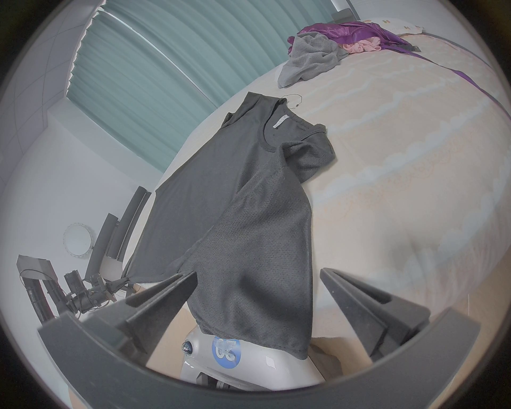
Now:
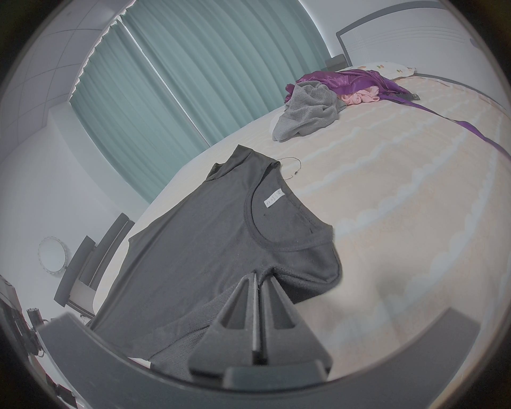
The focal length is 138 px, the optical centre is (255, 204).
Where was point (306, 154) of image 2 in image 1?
[307, 92]
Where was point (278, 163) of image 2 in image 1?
[284, 99]
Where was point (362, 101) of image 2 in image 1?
[364, 50]
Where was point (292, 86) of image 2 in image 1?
[293, 38]
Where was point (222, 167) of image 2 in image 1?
[235, 114]
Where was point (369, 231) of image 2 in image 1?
[352, 130]
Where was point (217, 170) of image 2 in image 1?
[230, 117]
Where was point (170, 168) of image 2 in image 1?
[180, 135]
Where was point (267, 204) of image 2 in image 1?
[275, 126]
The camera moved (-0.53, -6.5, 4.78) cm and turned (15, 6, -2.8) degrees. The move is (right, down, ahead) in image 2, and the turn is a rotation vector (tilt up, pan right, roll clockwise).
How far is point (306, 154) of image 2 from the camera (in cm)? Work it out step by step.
Match in image 1: (307, 92)
Lens distortion: too large to triangulate
Depth ≈ 23.5 cm
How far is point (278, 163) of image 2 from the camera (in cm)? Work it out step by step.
Match in image 1: (284, 99)
Lens distortion: too large to triangulate
Depth ≈ 24.8 cm
